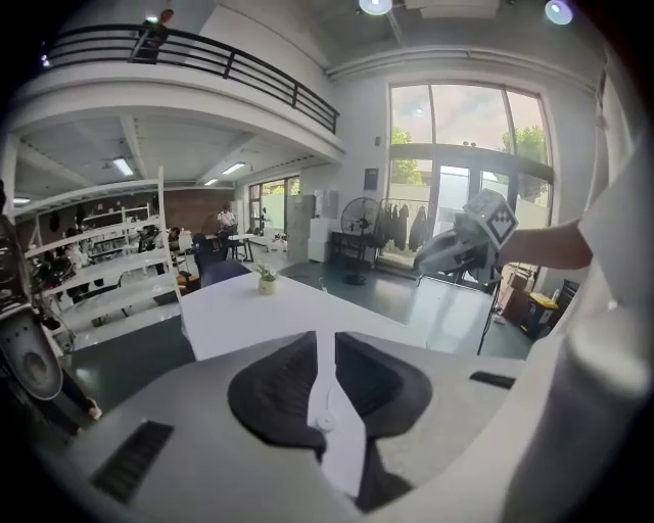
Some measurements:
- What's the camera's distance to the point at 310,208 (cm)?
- 381 cm
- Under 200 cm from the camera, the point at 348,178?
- no
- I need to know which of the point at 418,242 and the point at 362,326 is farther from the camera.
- the point at 418,242
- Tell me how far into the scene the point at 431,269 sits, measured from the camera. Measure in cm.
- 26 cm
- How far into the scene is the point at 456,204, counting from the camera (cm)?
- 258 cm
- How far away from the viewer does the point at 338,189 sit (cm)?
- 376 cm
